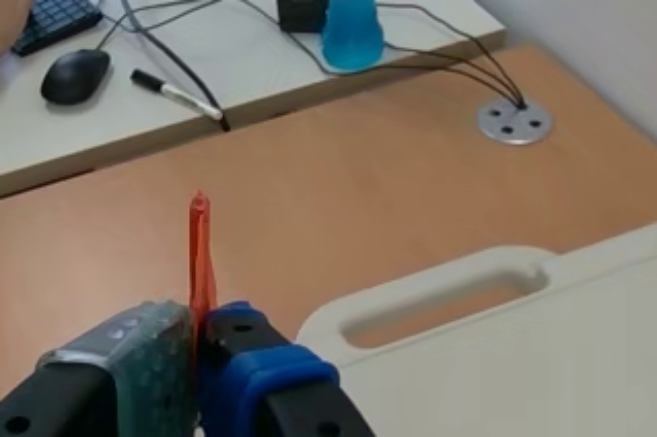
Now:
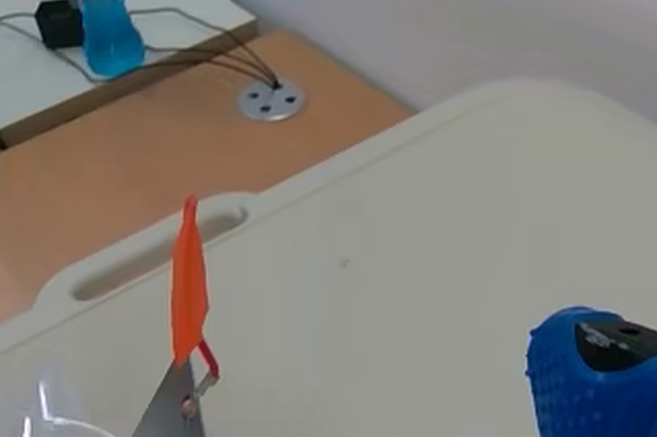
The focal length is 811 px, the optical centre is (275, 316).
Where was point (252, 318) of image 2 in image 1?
[551, 406]
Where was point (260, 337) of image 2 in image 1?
[561, 431]
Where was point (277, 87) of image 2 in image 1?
[521, 107]
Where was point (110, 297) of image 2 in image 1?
[390, 350]
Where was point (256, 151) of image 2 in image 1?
[492, 175]
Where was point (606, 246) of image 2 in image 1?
out of view
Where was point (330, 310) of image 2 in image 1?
[645, 414]
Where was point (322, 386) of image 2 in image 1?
out of view
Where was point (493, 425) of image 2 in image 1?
out of view
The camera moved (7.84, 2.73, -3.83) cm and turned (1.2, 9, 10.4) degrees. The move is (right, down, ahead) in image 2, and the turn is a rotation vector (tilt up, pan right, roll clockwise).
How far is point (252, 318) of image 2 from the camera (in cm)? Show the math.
In image 1: (551, 406)
Lens distortion: small
With the camera's turn undone = (551, 406) rotated by (-1.2, -9, -10.4) degrees = (429, 381)
Shift in x = 429 - 252 = 177 px
Pixels from centre = 429 - 275 = 154 px
Depth = (focal length * move right - pixels from centre * move ahead) / shift = (811 * 7.84 - 154 * (-3.83)) / 177 = (6358.24 - (-589.82)) / 177 = 6948.06 / 177 = 39.3 cm
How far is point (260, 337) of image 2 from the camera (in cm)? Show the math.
In image 1: (561, 431)
Lens distortion: small
With the camera's turn undone = (561, 431) rotated by (-1.2, -9, -10.4) degrees = (442, 403)
Shift in x = 442 - 260 = 182 px
Pixels from centre = 442 - 275 = 167 px
Depth = (focal length * move right - pixels from centre * move ahead) / shift = (811 * 7.84 - 167 * (-3.83)) / 182 = (6358.24 - (-639.61)) / 182 = 6997.85 / 182 = 38.4 cm
